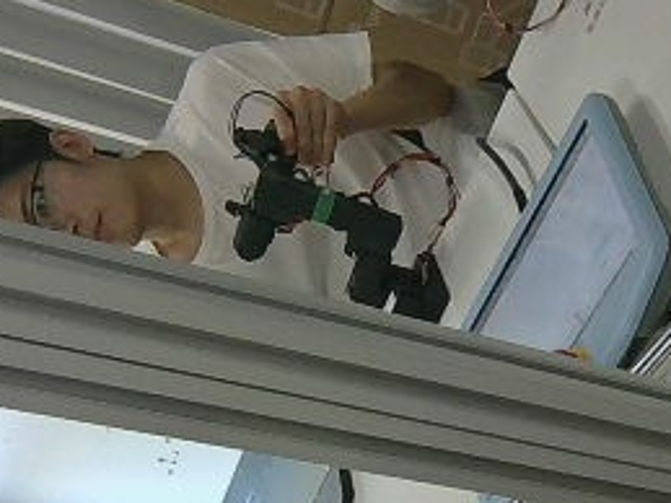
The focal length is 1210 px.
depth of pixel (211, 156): 1.57m.
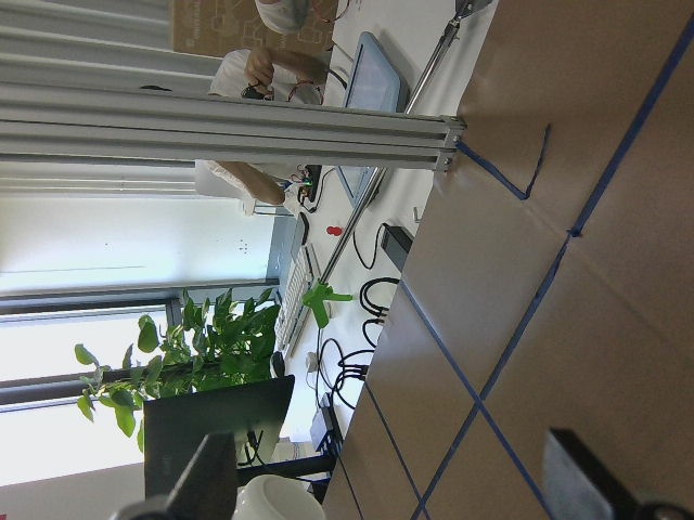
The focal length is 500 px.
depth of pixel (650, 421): 0.41m.
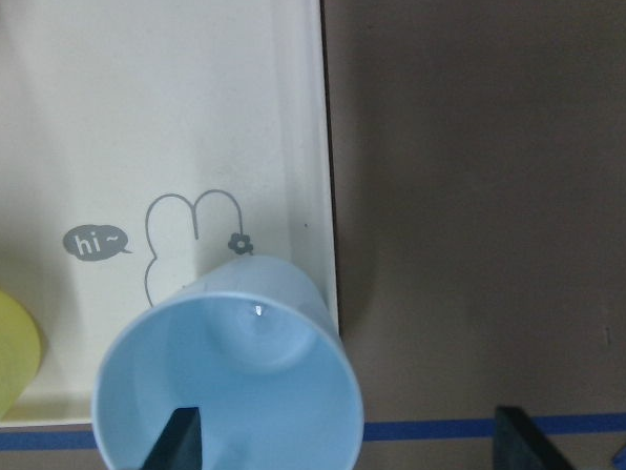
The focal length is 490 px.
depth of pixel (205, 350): 0.21m.
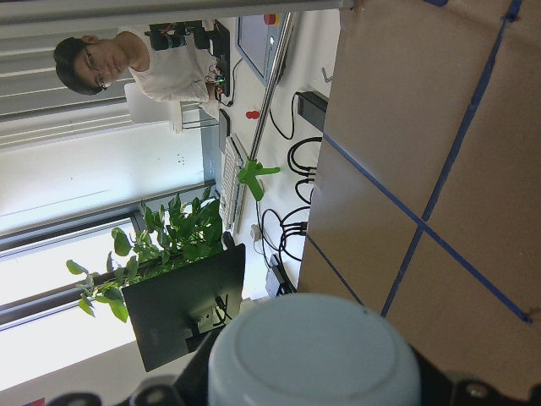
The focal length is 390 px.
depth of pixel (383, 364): 0.11m.
